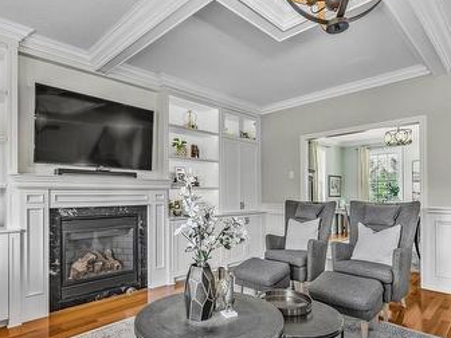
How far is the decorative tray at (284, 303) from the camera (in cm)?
211.4
